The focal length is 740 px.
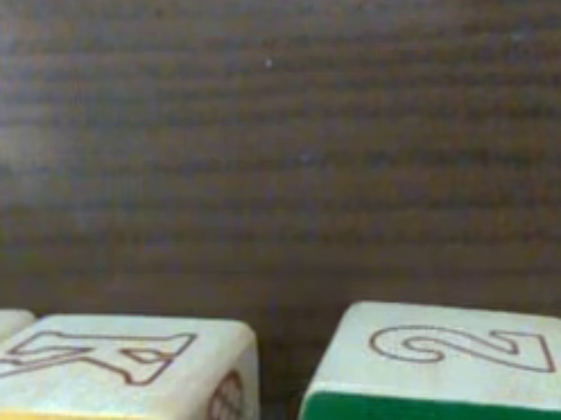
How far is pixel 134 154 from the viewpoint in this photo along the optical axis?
101 millimetres

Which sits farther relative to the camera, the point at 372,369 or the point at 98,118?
the point at 98,118

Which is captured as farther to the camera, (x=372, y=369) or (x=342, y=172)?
(x=342, y=172)

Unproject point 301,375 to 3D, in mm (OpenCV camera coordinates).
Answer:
(3, 23, 101)

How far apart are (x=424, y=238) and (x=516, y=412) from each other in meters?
0.033

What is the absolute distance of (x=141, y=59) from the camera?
9.9 centimetres

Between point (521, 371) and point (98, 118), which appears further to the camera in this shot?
point (98, 118)

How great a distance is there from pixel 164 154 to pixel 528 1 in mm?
50

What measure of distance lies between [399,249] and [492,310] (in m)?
0.015

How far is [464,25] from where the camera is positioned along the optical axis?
8.9 centimetres

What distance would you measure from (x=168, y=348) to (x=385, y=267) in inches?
1.12

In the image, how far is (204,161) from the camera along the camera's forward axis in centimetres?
9.9

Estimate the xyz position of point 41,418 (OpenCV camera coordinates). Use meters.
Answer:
(-0.022, 0.020, 0.076)

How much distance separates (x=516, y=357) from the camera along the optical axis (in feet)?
0.256

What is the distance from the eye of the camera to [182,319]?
0.101m

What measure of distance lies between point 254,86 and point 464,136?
2.7 centimetres

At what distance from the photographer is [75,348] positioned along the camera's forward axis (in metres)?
0.093

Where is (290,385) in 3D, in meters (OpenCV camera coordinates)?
(0.002, 0.024, 0.101)

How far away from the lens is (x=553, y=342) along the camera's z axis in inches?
3.26

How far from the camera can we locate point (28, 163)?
105mm

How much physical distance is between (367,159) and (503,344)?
0.029 meters
